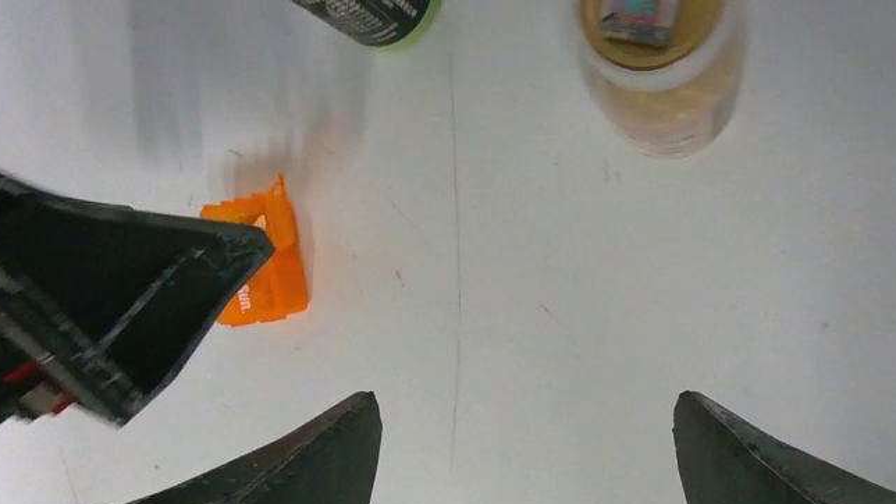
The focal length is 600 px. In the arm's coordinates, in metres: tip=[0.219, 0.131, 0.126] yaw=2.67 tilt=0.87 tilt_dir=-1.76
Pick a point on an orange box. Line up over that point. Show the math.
Orange box: pixel (272, 298)
Going straight down, the gripper lands at: (612, 361)
Offset right in the image ≈ -0.152 m
Offset up in the image ≈ 0.027 m
Image right, in the arm's axes = (cos(yaw), sin(yaw)) = (cos(2.67), sin(2.67)) = (-0.891, 0.454)
Image up, in the arm's axes = (-sin(yaw), cos(yaw)) = (-0.454, -0.891)
Move = offset right × image right + offset up × image up = -0.152 × (-0.891, 0.454) + 0.027 × (-0.454, -0.891) = (0.123, -0.093) m
Target = tip + move = (0.219, 0.131) + (0.123, -0.093) = (0.342, 0.038) m
Length of the move = √(0.123² + (-0.093)²) = 0.154 m
Lined up already (within 0.02 m)? 0.154 ≥ 0.02, so no
